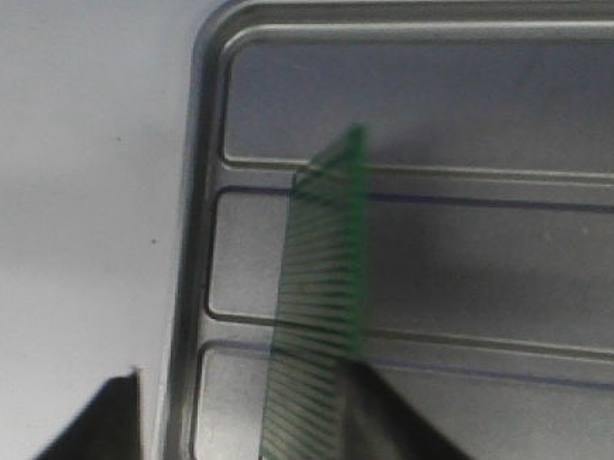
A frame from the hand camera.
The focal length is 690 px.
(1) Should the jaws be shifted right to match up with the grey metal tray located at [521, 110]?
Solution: yes
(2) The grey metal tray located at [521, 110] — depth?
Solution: approximately 18.9 centimetres
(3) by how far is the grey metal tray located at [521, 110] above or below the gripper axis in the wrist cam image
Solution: 3.5 centimetres up
